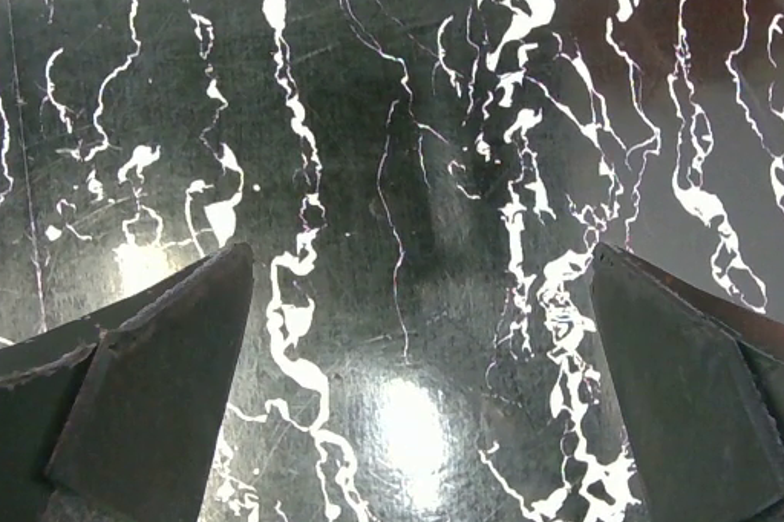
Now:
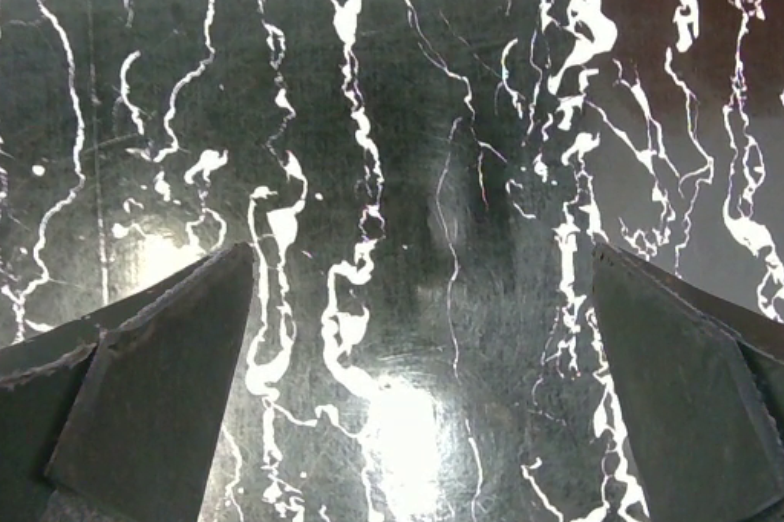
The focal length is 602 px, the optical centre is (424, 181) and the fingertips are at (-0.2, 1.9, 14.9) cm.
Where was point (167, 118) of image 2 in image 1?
[96, 115]
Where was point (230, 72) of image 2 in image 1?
[158, 65]
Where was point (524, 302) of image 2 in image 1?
[473, 284]
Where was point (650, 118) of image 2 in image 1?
[593, 91]
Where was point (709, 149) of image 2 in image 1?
[655, 119]
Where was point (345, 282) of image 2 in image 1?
[288, 273]
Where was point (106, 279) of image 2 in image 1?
[41, 283]
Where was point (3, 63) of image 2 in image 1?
out of view
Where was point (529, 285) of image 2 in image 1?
[476, 267]
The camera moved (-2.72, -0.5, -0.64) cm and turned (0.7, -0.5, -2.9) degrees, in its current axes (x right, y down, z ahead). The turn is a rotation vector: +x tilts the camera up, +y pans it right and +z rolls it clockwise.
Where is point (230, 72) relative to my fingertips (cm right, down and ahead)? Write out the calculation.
Match in image 1: (158, 65)
Lens distortion: small
With the camera's turn undone = (158, 65) rotated by (-0.7, 0.5, 2.9) degrees = (171, 60)
Shift in x = 171 − 230 = -59 px
Pixels from centre = 171 − 424 = -253 px
Depth = (focal length × move right − pixels from centre × move ahead) ÷ shift = (602 × (-2.72) − (-253) × (-0.64)) ÷ (-59) = (-1637.44 − 161.92) ÷ (-59) = -1799.36 ÷ (-59) = 30.5 cm
Right of the camera = (x − centre x) × depth ÷ focal length = (230 − 424) × 30.5 ÷ 602 = -9.8 cm
Down from the camera = (y − centre y) × depth ÷ focal length = (72 − 181) × 30.5 ÷ 602 = -5.5 cm
From the fingertips = (right, down, depth) − fingertips = (-9.8, -5.5, 30.5) − (-0.2, 1.9, 14.9) = (-9.6, -7.4, 15.6) cm
Between the fingers? no
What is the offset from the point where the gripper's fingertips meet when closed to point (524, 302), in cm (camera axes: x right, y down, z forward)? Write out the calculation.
Match in image 1: (473, 284)
Lens distortion: small
With the camera's turn undone = (473, 284) rotated by (-0.7, 0.5, 2.9) degrees = (473, 294)
Shift in x = 473 − 524 = -51 px
Pixels from centre = 473 − 424 = 49 px
Depth = (focal length × move right − pixels from centre × move ahead) ÷ shift = (602 × (-2.72) − 49 × (-0.64)) ÷ (-51) = (-1637.44 − (-31.36)) ÷ (-51) = -1606.08 ÷ (-51) = 31.5 cm
Right of the camera = (x − centre x) × depth ÷ focal length = (524 − 424) × 31.5 ÷ 602 = 5.2 cm
Down from the camera = (y − centre y) × depth ÷ focal length = (302 − 181) × 31.5 ÷ 602 = 6.3 cm
From the fingertips = (right, down, depth) − fingertips = (5.2, 6.3, 31.5) − (-0.2, 1.9, 14.9) = (5.4, 4.4, 16.6) cm
Between the fingers? no
